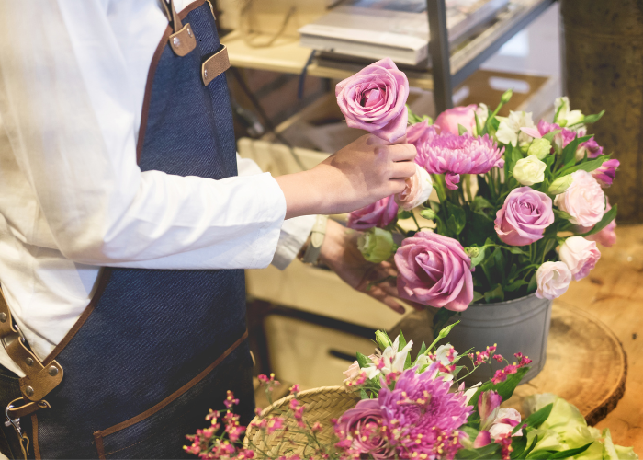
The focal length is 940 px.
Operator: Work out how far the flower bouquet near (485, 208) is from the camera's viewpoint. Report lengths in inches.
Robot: 44.9 inches
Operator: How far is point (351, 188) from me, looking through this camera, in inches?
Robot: 40.7 inches
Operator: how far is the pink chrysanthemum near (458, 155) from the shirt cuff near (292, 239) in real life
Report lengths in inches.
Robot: 12.3 inches
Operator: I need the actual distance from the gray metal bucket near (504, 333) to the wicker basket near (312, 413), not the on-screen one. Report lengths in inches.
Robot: 10.6 inches
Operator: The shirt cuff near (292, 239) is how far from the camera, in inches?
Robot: 50.3 inches
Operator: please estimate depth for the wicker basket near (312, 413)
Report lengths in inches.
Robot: 40.2 inches
